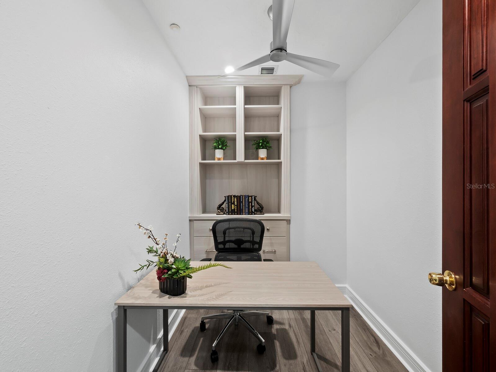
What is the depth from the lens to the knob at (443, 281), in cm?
78.0
